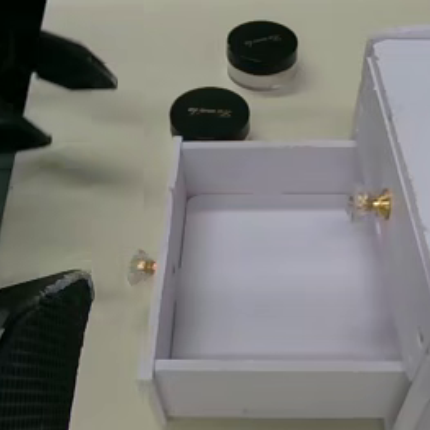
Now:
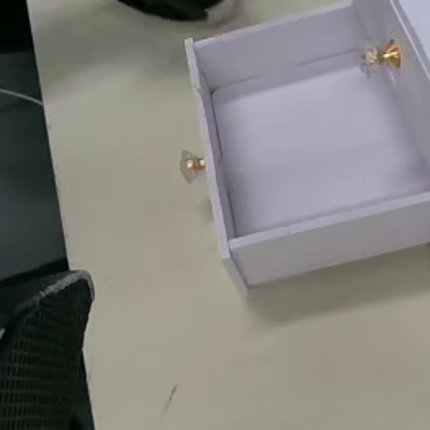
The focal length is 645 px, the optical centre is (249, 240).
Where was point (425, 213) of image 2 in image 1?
[383, 384]
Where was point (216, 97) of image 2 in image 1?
[192, 203]
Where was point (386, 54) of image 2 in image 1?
[377, 202]
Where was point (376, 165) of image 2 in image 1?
[342, 318]
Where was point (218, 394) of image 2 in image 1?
out of view
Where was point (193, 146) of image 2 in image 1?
[150, 247]
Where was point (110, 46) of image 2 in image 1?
[101, 127]
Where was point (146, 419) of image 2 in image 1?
out of view
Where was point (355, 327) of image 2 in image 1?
out of view
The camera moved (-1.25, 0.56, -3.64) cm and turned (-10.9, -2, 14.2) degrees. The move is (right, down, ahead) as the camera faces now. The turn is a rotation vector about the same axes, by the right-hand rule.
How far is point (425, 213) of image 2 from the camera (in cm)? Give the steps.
Match in image 1: (383, 384)
Lens distortion: small
Without the rotation = (383, 384) rotated by (10.9, 2, -14.2) degrees = (420, 222)
Disparity in y = 222 - 213 = 9 px, too small to triangulate
Depth ~ 31.6 cm
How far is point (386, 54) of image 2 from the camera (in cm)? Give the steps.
Match in image 1: (377, 202)
Lens distortion: small
Without the rotation = (377, 202) rotated by (10.9, 2, -14.2) degrees = (376, 42)
Disparity in y = 42 - 54 = -12 px
Pixels from centre = 42 - 240 = -198 px
Depth = (focal length * move down - pixels from centre * move ahead) / disparity = (645 * 0.56 - (-198) * (-3.64)) / (-12) = (361.2 - 720.72) / (-12) = -359.52 / (-12) = 30.0 cm
